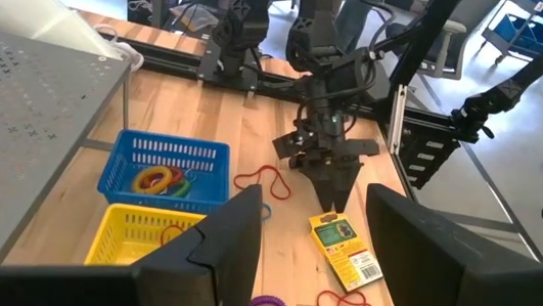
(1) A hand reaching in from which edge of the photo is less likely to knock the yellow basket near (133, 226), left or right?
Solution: right
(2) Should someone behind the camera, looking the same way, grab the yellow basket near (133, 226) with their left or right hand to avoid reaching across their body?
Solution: left
